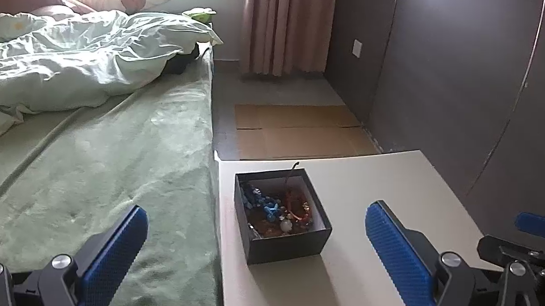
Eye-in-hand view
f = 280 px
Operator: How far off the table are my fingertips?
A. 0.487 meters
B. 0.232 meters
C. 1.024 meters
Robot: B
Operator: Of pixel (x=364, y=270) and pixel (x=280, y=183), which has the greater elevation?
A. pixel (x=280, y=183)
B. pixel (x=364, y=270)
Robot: A
